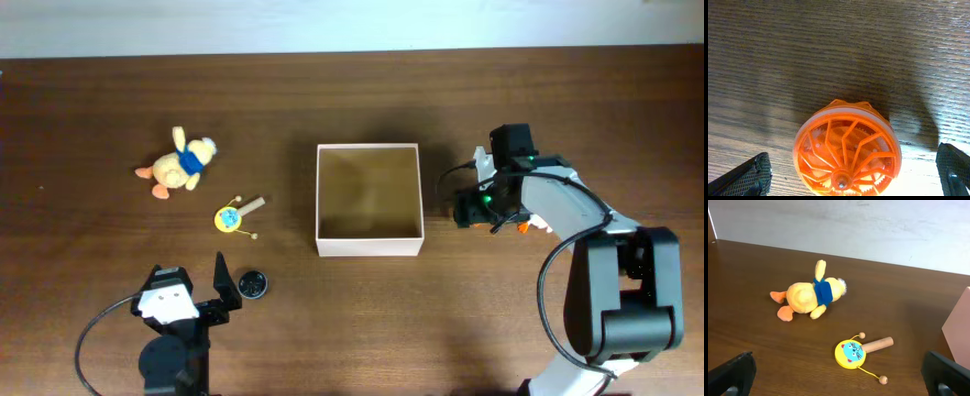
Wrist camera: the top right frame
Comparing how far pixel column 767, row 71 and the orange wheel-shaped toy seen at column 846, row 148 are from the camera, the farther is pixel column 767, row 71.
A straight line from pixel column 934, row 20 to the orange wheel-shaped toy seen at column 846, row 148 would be 73 millimetres long.
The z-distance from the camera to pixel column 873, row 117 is 78 millimetres.
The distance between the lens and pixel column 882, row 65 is 91 millimetres.
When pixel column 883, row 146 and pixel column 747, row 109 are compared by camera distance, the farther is pixel column 747, row 109.
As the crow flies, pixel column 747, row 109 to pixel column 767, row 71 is 28 millimetres.
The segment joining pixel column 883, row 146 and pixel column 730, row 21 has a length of 101 millimetres.
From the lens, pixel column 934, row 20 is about 82 millimetres away.
